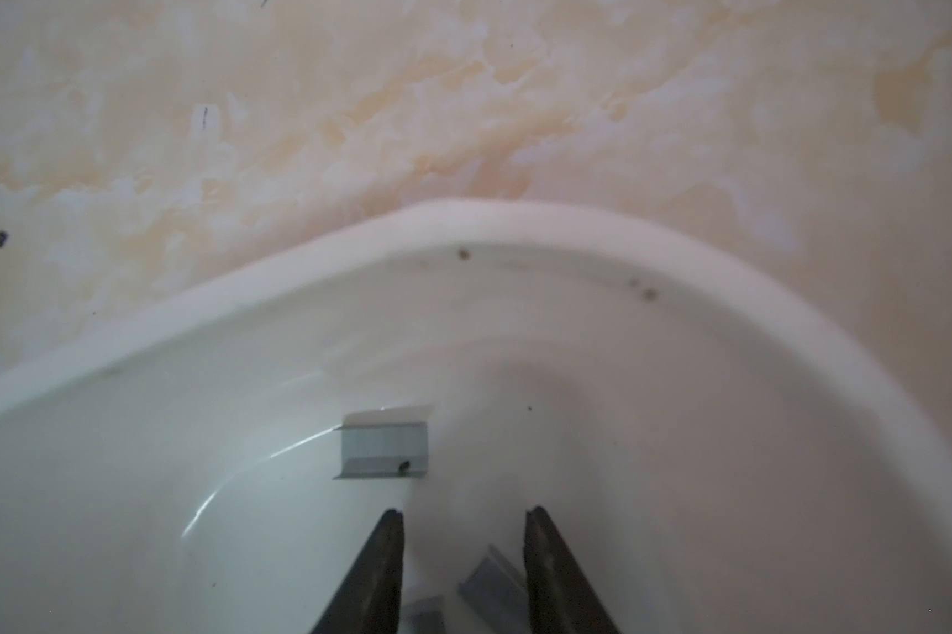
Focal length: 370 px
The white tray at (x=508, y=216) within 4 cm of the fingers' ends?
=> No.
